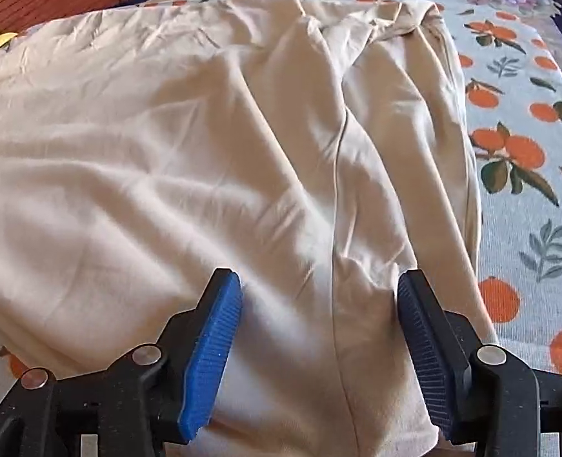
As far as I can tell, the spot at pixel (82, 108) is 0.233 m from the camera.
When the spot at pixel (491, 47) and the spot at pixel (255, 436) are compared by distance to the camera, the closer is the spot at pixel (255, 436).
The spot at pixel (102, 161) sits 0.188 m from the camera.
The spot at pixel (255, 436) and the spot at pixel (373, 199) are 0.096 m apart.
Between the spot at pixel (373, 199) and the spot at pixel (126, 79), the one that lies farther from the camera is the spot at pixel (126, 79).
Looking through the camera, the spot at pixel (158, 57) is about 0.263 m away.
The Euclidean distance from the spot at pixel (82, 108) to the spot at pixel (491, 47) measures 0.306 m.
